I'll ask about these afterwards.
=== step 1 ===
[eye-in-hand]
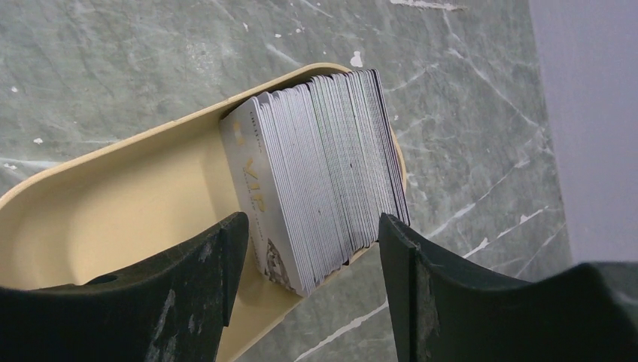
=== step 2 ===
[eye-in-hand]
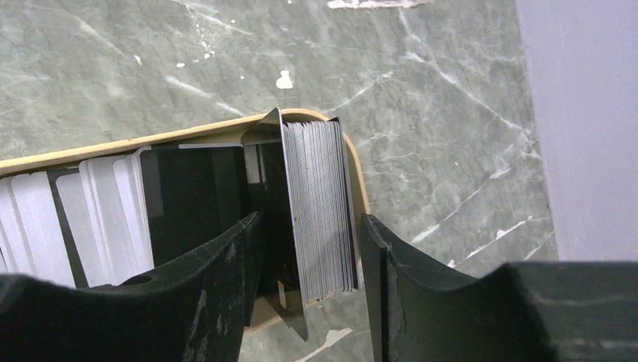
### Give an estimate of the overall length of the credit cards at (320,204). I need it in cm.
It measures roughly 8 cm.

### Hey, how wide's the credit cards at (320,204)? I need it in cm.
Close to 3 cm.

